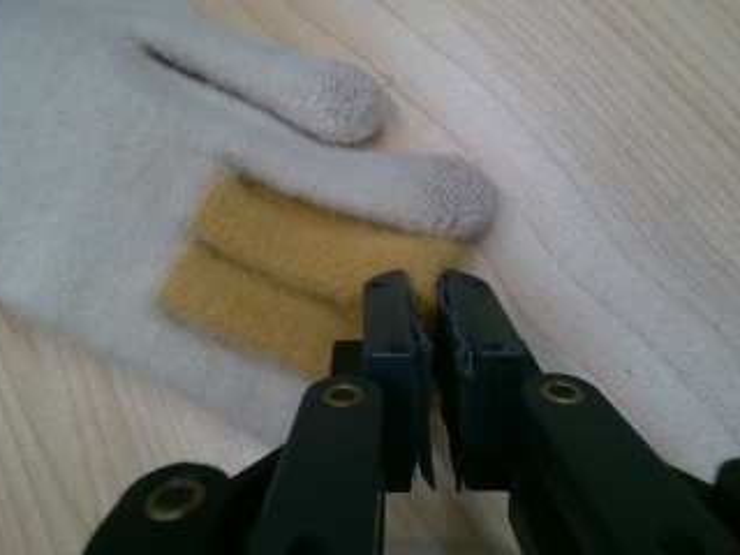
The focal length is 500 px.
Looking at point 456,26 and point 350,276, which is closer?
point 350,276

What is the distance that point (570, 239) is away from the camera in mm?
117

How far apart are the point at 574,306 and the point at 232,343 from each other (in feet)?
0.245

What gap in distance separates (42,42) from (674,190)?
15.9 cm

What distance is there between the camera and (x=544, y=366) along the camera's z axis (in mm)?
111

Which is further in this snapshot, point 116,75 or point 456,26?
point 456,26

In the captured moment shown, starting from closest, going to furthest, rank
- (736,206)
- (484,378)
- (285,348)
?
(484,378) < (285,348) < (736,206)

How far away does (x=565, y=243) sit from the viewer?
117 millimetres

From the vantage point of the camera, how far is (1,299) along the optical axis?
10.5 centimetres

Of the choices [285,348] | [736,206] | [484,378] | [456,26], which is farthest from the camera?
[456,26]

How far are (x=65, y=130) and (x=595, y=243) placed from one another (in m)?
0.116

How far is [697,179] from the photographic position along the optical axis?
0.382 ft

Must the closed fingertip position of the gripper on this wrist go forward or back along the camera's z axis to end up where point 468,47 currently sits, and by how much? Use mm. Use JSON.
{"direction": "forward", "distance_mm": 21}

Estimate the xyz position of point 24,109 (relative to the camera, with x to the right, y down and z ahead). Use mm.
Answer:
(-74, -36, 108)

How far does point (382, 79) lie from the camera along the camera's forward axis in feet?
0.440

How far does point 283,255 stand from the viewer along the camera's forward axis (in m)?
0.095

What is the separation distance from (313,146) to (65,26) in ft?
0.260

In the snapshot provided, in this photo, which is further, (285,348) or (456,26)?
(456,26)

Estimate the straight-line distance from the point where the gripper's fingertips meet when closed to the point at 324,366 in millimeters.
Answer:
29

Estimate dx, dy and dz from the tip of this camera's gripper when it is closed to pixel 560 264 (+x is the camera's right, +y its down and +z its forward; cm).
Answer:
(3.3, -0.9, 0.3)

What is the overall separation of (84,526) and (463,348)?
0.324 feet

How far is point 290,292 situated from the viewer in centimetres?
9.6

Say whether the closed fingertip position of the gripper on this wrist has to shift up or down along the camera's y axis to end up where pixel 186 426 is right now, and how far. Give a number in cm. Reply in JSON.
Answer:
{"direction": "down", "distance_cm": 2.6}

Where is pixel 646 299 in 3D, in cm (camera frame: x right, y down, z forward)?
(6.2, 0.5, 11.1)

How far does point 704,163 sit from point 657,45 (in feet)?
0.112

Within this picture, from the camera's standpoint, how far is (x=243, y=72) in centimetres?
10.8

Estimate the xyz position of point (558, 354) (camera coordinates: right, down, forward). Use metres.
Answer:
(0.042, 0.017, 0.111)
